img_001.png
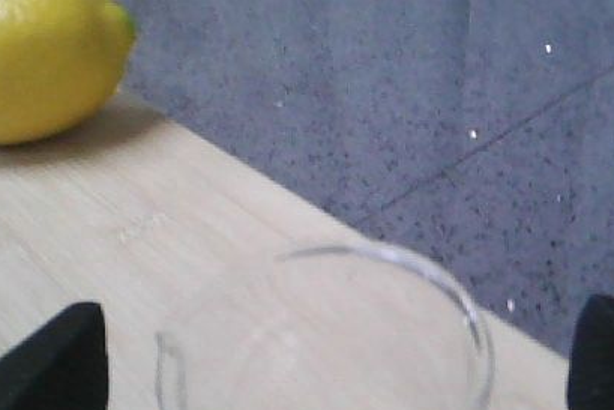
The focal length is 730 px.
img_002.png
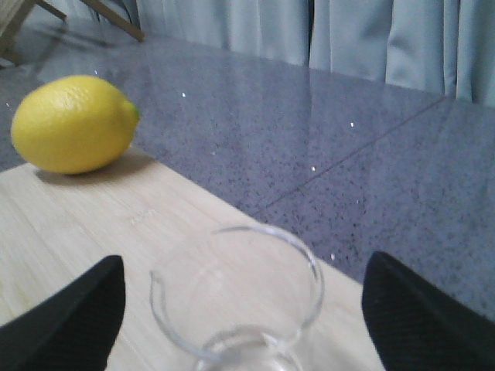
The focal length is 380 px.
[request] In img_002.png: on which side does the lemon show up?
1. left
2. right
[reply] 1
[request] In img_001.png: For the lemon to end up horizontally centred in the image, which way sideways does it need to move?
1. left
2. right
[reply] 2
